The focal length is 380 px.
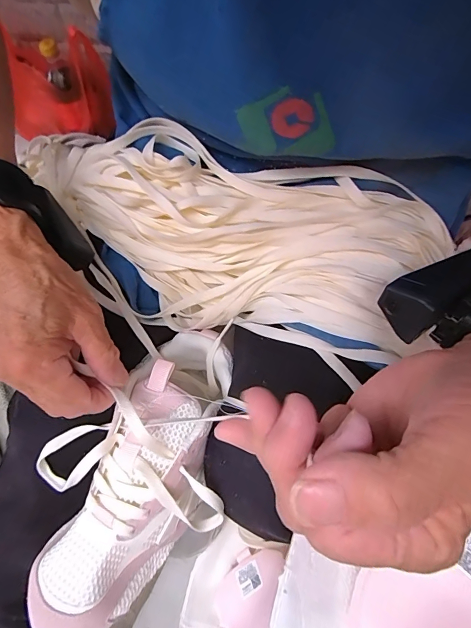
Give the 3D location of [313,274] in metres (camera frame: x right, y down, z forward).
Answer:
(0.057, -0.029, 0.275)

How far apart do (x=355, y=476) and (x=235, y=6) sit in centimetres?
21.4

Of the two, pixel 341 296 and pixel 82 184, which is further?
pixel 82 184

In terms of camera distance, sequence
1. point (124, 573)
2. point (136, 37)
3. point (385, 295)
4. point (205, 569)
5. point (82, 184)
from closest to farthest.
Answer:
1. point (385, 295)
2. point (136, 37)
3. point (124, 573)
4. point (82, 184)
5. point (205, 569)

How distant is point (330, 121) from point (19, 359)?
0.758ft

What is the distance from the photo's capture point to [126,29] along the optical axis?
0.23 metres

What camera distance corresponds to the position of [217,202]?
292 millimetres

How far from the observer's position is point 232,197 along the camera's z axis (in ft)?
0.96

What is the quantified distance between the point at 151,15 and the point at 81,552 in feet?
1.10

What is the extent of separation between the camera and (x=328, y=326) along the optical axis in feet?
0.88

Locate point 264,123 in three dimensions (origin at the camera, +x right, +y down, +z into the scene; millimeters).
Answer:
(18, -118, 235)

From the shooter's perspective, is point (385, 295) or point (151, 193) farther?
point (151, 193)

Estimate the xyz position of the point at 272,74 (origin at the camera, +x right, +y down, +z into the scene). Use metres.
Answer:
(0.021, -0.132, 0.209)

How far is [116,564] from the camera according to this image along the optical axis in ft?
0.85

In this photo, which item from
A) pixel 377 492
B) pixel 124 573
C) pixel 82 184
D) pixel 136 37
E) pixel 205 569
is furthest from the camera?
pixel 205 569

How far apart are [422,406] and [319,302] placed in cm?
14.7

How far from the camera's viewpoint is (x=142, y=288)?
32.0cm

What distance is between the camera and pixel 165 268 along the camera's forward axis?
305 mm

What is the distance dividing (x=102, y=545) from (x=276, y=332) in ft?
0.62

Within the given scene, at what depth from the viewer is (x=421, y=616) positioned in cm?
22.0

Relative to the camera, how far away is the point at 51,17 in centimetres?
70.3

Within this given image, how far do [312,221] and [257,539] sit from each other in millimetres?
317
